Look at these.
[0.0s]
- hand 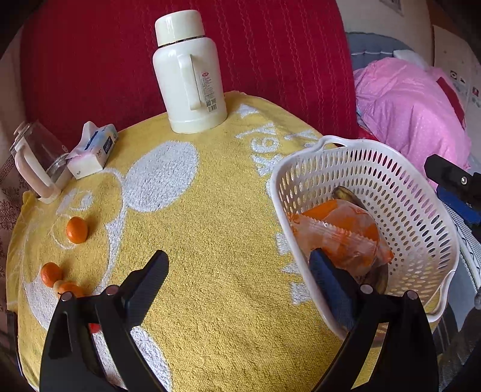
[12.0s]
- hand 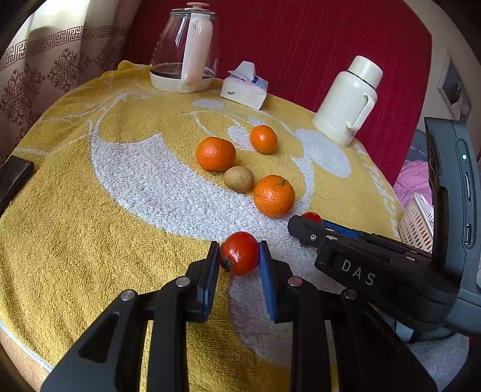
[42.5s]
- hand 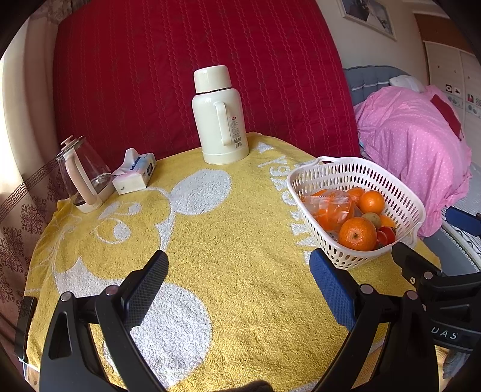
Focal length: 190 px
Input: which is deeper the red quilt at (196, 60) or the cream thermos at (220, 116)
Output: the red quilt
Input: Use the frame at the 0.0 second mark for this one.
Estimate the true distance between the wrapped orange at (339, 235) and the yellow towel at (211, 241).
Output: 0.129 m
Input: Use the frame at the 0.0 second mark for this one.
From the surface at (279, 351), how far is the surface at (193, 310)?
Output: 0.084 m
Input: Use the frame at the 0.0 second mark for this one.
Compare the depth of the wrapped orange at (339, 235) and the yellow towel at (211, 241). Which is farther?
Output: the yellow towel
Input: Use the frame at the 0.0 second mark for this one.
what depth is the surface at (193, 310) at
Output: 0.142 m
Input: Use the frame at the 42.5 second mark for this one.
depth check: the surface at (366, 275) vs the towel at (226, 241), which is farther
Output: the towel at (226, 241)
